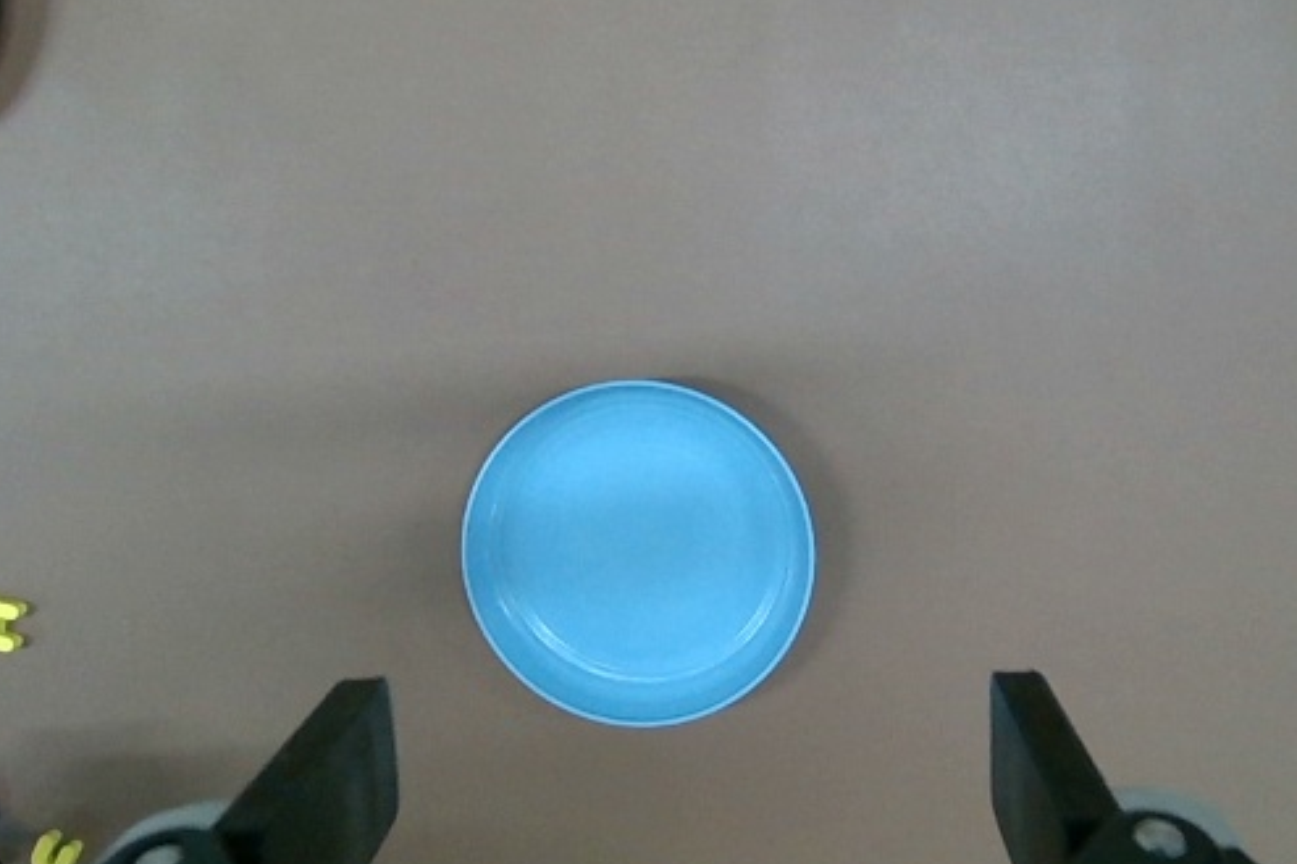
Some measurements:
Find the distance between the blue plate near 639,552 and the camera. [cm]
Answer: 58.4
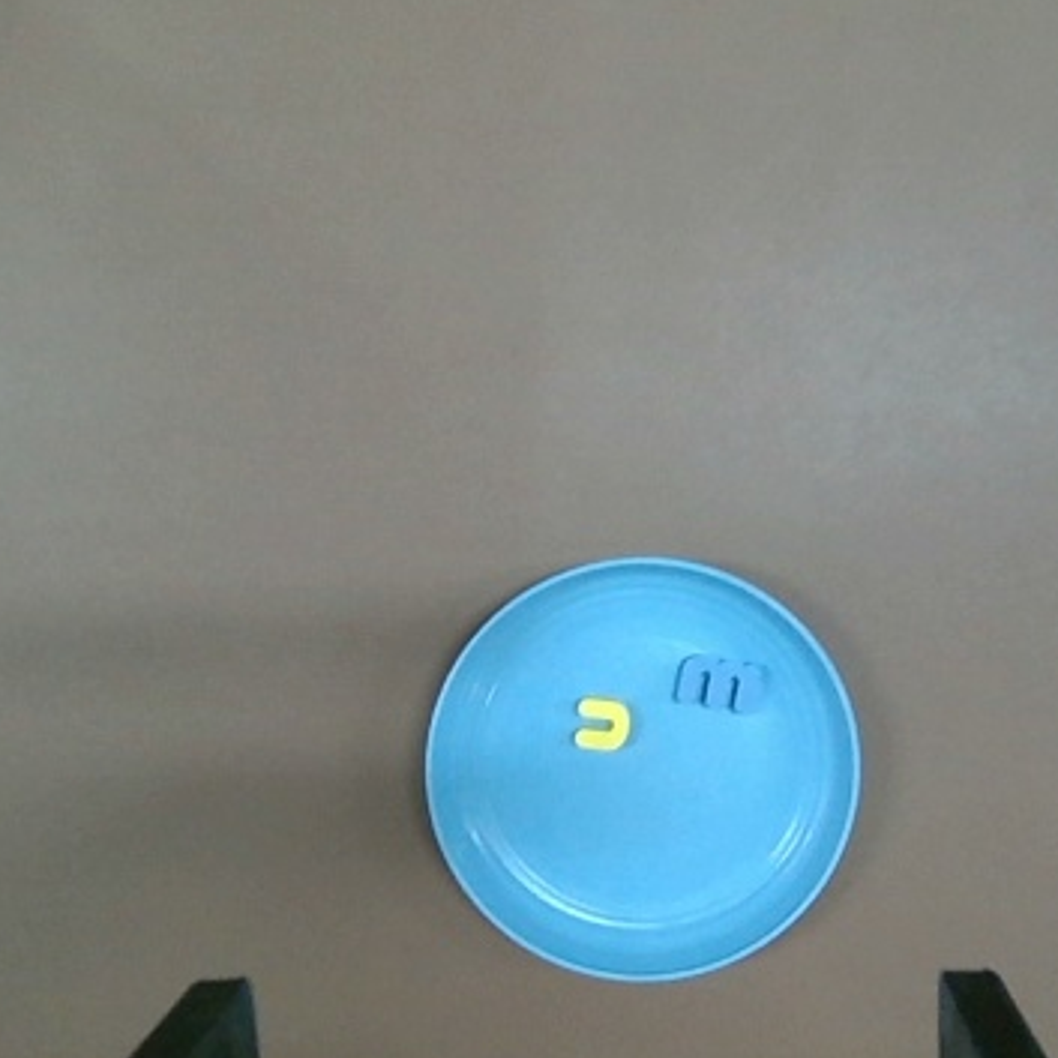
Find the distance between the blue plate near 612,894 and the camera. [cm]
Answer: 55.2
